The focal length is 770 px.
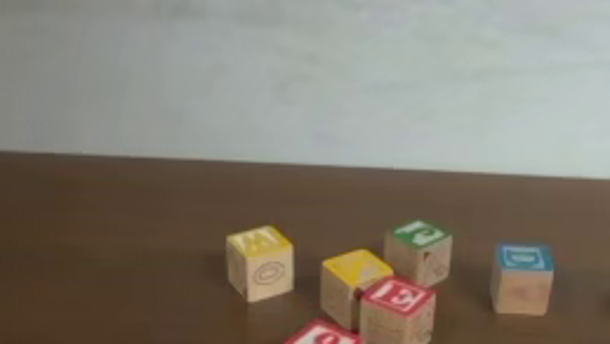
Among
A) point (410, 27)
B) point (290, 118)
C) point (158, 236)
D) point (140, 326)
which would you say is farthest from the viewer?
point (290, 118)

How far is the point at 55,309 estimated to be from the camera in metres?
0.439

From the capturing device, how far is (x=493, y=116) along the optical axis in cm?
60.1

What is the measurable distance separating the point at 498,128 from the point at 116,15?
304mm

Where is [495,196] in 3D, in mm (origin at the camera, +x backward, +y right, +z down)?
(-577, 146, 19)

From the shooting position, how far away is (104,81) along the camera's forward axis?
2.050 ft

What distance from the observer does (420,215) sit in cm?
55.1

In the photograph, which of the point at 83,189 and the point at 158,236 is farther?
the point at 83,189

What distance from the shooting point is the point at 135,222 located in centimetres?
53.9

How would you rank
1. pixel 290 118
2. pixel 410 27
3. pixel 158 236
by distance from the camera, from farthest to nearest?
pixel 290 118 → pixel 410 27 → pixel 158 236

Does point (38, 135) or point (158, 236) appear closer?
point (158, 236)

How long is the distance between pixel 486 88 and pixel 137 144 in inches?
11.16

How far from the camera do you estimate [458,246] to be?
0.507 metres

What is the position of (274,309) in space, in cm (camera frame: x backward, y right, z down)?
(-43.7, -1.7, 8.0)

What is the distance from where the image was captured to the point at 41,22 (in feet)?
2.006

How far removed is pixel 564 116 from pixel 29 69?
0.420 m

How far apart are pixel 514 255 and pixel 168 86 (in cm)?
31.5

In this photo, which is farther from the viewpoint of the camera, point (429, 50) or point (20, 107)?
point (20, 107)

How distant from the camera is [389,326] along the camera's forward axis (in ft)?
1.272

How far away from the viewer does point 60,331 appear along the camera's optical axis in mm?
419

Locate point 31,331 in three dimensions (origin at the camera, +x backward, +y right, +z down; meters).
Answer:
(-0.419, -0.148, 0.087)

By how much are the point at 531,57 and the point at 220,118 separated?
0.246 metres

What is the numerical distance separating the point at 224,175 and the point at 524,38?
0.821 ft
